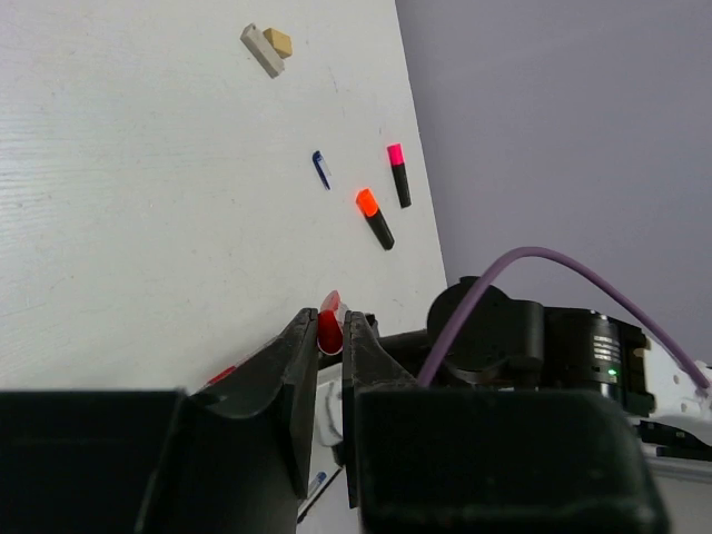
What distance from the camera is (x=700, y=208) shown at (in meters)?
0.704

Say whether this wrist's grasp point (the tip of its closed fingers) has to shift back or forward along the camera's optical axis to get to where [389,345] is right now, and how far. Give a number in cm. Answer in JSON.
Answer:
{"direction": "forward", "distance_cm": 20.4}

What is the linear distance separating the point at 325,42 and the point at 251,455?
0.626 m

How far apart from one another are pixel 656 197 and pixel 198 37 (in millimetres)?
743

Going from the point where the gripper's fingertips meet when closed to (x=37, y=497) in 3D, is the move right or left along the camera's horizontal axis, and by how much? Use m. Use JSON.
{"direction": "left", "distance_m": 0.016}

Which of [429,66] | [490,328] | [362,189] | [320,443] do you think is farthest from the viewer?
[429,66]

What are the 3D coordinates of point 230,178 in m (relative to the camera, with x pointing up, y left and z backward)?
(0.091, 0.114, -0.426)

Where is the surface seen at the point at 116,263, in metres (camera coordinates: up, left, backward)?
(0.006, 0.172, -0.323)

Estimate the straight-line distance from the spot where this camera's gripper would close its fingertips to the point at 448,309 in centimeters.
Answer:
14.3

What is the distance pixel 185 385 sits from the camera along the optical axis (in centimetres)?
36.5

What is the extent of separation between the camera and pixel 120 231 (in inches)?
12.93

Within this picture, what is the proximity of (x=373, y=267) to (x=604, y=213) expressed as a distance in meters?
0.451

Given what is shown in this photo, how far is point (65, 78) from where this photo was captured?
30.2 centimetres

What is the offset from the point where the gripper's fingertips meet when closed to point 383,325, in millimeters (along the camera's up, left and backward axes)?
(-64, -59, -509)

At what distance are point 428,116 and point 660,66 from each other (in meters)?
0.383

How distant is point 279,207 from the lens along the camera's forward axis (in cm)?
48.3

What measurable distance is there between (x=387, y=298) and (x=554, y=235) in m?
0.379

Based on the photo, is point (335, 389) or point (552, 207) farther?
point (552, 207)

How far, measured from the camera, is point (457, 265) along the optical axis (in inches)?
36.84

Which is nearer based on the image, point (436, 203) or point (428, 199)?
point (428, 199)

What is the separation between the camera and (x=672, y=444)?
0.447 m

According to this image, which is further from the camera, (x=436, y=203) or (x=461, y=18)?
(x=436, y=203)

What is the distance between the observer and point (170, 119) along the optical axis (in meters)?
0.372

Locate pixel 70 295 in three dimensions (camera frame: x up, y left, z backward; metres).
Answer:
(-0.016, 0.189, -0.295)

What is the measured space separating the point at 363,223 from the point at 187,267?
0.309m

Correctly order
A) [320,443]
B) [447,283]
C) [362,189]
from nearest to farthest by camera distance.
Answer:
[320,443] → [362,189] → [447,283]

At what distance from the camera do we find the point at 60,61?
0.300 meters
